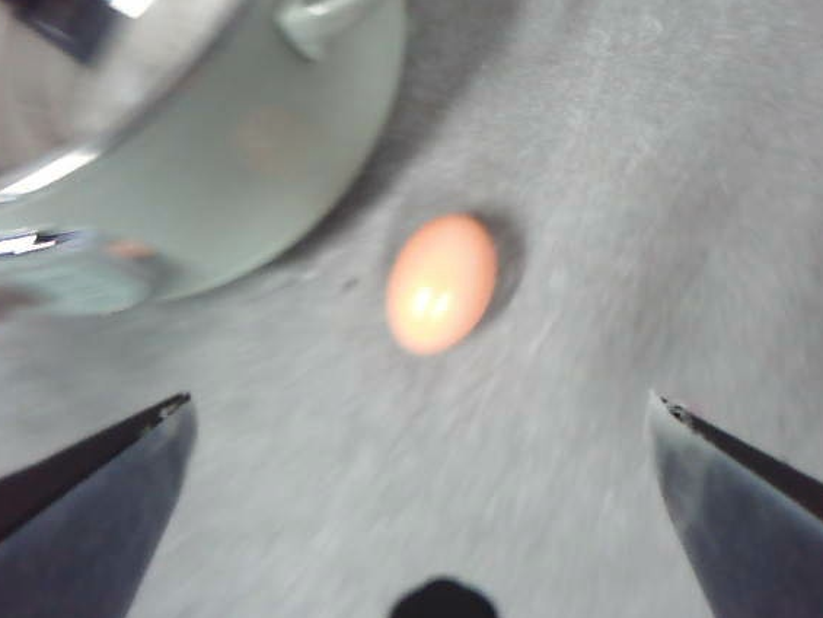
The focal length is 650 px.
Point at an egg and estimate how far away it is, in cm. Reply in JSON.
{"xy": [442, 283], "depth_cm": 26.3}
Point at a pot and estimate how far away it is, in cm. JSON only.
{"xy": [248, 158], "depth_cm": 23.0}
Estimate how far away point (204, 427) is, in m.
0.308
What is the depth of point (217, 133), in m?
0.213
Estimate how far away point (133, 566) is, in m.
0.105
